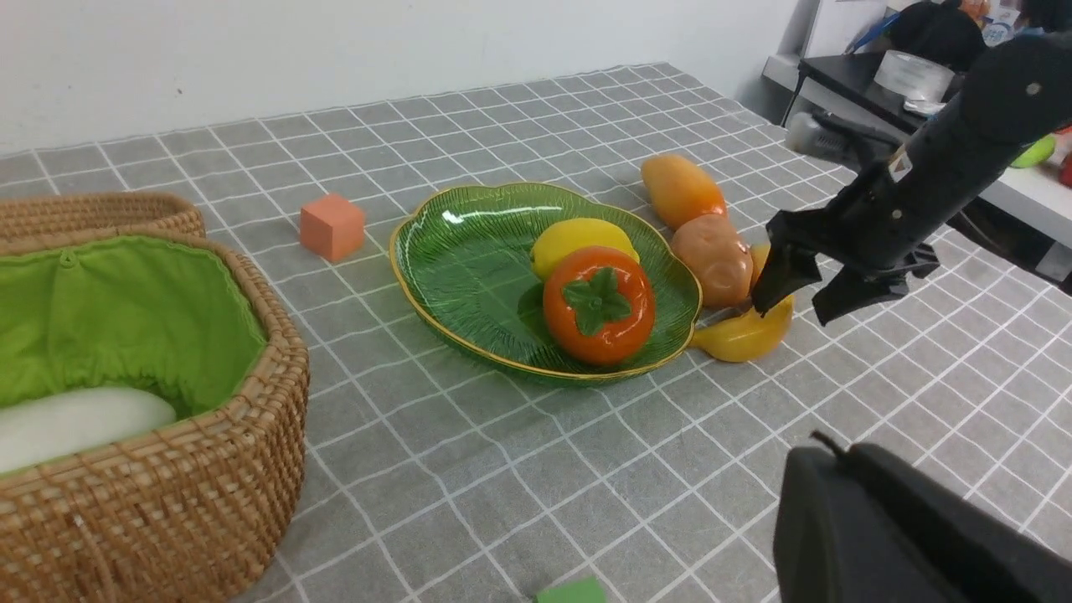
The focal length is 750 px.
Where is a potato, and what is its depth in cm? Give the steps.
Location: (708, 245)
Edges: (694, 274), (744, 244)
Span in the image = √((744 - 694)² + (274 - 244)²) = 58 px
Physical span ≈ 5.2 cm
Depth = focal length · physical span / span in the image = 750 · 5.2 / 58 = 67.2 cm
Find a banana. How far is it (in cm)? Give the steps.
Location: (739, 340)
Edges: (706, 353), (791, 317)
Span in the image = √((791 - 706)² + (353 - 317)²) = 92 px
Physical span ≈ 7.6 cm
Depth = focal length · physical span / span in the image = 750 · 7.6 / 92 = 62.0 cm
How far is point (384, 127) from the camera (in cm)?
87.4
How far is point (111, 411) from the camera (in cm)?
39.9
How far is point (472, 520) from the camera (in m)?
0.469
